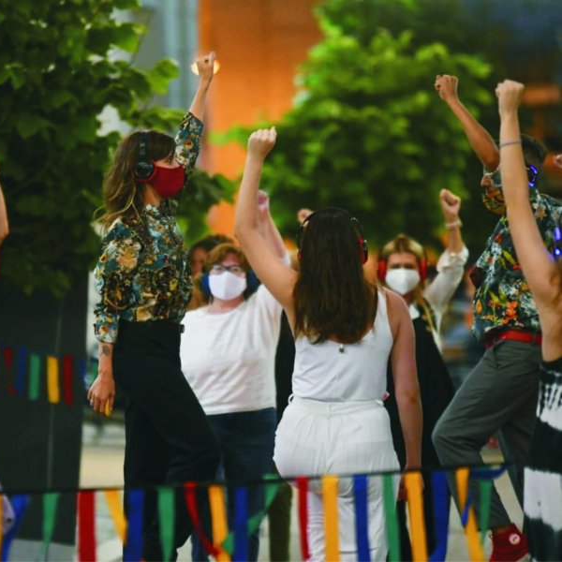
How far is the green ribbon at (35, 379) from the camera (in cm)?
2045.3
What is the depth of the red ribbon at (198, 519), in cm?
1121.1
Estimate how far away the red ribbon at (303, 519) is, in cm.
1178.1
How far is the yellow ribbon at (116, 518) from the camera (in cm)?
1109.4
